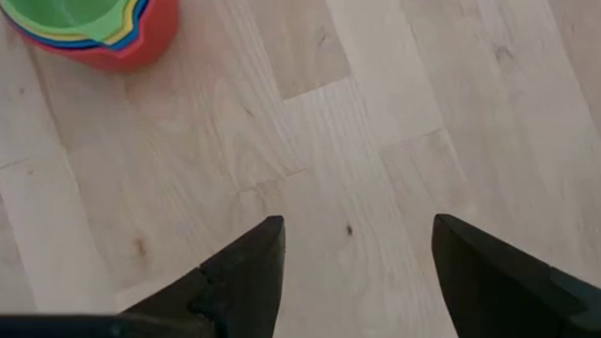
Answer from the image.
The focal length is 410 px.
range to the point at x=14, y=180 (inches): 10
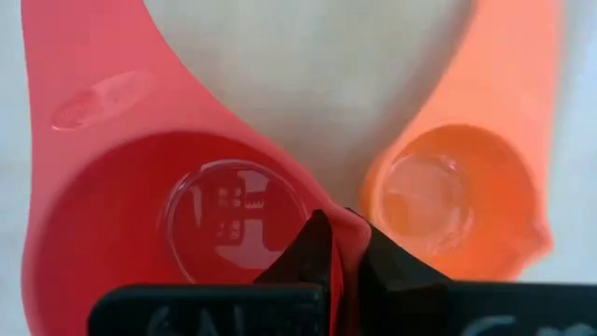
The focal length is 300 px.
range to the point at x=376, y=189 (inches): 5
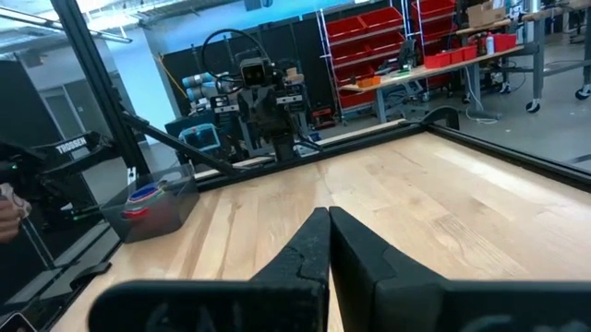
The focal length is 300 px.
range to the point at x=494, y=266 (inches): 12
